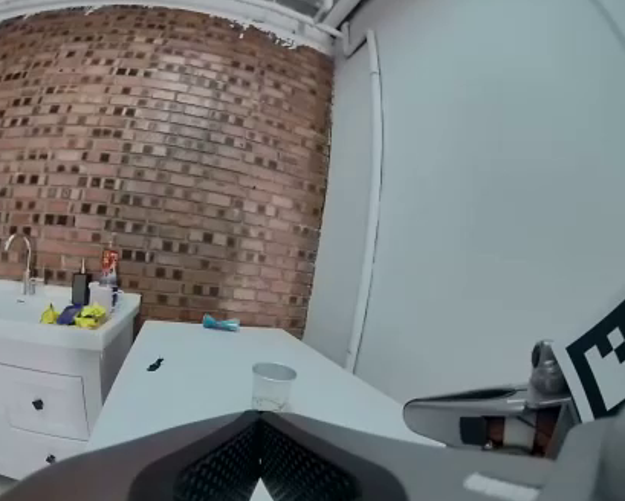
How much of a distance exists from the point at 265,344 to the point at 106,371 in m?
0.50

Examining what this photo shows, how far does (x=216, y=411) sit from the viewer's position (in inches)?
11.53

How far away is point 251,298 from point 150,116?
98.1 centimetres

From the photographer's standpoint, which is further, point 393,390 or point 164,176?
point 164,176

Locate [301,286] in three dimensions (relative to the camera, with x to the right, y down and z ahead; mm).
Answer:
(-52, 183, 1182)

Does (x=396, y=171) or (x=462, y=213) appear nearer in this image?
(x=462, y=213)

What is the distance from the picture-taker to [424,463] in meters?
0.05

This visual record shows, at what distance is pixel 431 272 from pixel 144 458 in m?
0.76

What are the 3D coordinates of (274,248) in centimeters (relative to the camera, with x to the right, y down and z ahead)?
(-18.2, -1.4, 111.4)

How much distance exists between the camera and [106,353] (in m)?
0.41

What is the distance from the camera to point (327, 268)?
44.34 inches

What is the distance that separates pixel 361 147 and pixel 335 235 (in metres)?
0.42

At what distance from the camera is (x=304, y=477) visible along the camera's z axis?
61 millimetres

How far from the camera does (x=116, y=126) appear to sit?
766 millimetres

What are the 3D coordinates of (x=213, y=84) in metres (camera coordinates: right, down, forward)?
(-0.440, -0.851, 0.995)

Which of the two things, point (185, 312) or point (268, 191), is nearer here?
point (185, 312)

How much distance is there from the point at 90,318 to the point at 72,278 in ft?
1.24

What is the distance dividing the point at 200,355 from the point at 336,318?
62.3 cm

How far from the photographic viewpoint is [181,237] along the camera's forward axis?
0.90 meters

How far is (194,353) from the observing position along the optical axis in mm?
509

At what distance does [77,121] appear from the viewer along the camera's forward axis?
0.67m
